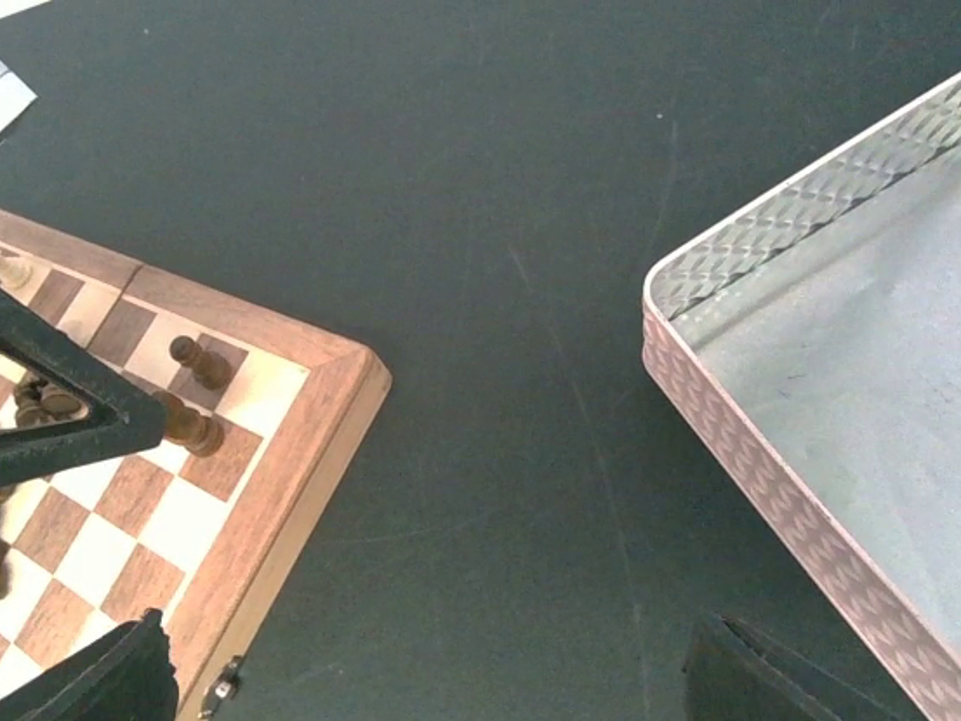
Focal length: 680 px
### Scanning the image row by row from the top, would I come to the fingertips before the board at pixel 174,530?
No.

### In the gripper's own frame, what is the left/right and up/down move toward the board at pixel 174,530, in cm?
10.0 centimeters left; 8.9 centimeters down.

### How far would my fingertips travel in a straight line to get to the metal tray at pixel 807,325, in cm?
About 22.1 centimeters.

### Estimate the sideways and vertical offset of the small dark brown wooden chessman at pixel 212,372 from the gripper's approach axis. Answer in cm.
8.9 centimeters left; 3.6 centimeters down.

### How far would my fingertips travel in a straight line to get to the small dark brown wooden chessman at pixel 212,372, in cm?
About 21.6 centimeters.

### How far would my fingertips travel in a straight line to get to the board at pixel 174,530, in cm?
About 20.4 centimeters.

